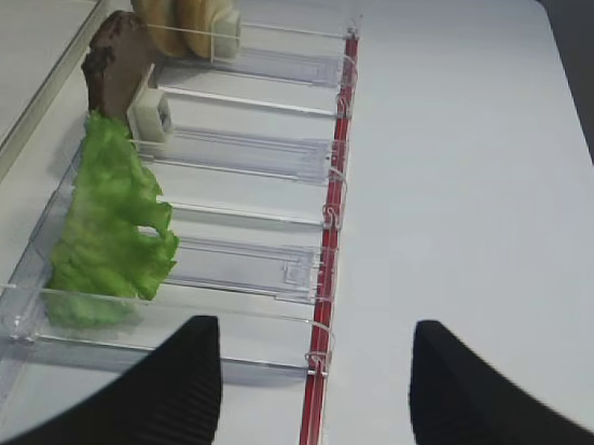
**Along the approach axis only, how far from the fingertips to the red strip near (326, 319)? Measure in meters.**
0.174 meters

**How far to the left or right of where the gripper is pointing is the red strip? Measure in meters.**
0.003 meters right

